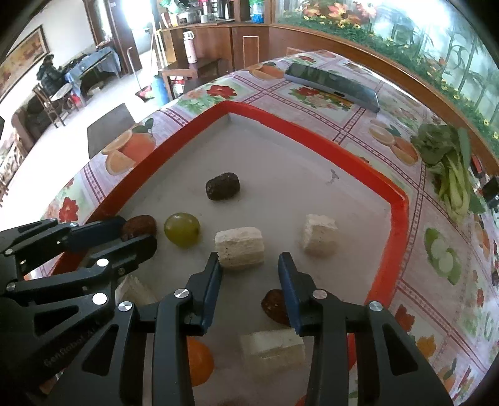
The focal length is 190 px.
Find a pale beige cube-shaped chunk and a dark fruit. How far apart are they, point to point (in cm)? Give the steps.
Pale beige cube-shaped chunk: pixel (239, 248), depth ≈ 11.2 cm
Dark fruit: pixel (273, 303), depth ≈ 10.5 cm
Gap in the image plane ≈ 3.9 cm
Depth gap = 11.2 - 10.5 = 0.7 cm
Total distance = √(gap in the image plane² + depth gap²) = √(3.9² + 0.7²) = 4.0 cm
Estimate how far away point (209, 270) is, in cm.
9.7
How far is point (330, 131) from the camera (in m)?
0.197
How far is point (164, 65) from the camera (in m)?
1.389
